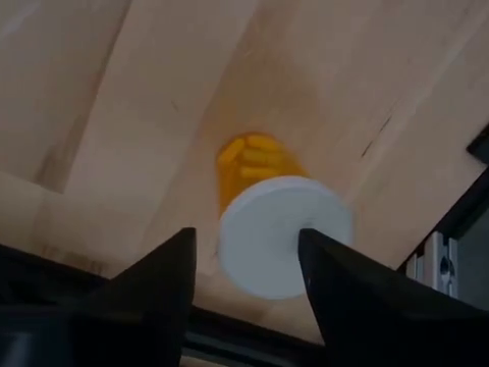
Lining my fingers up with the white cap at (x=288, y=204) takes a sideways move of 1.0 cm to the right.
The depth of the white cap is 9.7 cm.
